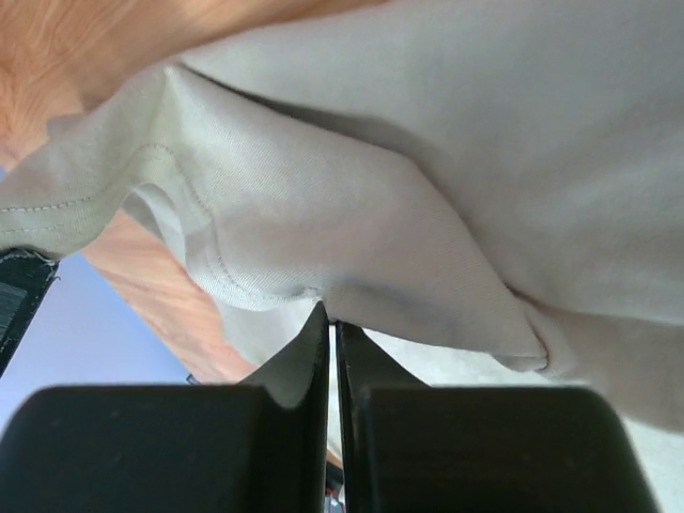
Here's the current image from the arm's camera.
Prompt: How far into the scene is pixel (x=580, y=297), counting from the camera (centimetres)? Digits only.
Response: 10.5

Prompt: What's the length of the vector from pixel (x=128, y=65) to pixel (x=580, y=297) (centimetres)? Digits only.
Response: 19.1

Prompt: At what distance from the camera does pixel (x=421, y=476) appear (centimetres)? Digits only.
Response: 3.0

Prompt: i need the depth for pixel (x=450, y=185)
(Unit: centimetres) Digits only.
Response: 10.9

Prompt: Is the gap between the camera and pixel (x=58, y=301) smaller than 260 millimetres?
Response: no

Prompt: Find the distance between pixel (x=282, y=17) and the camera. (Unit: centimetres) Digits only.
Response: 11.2

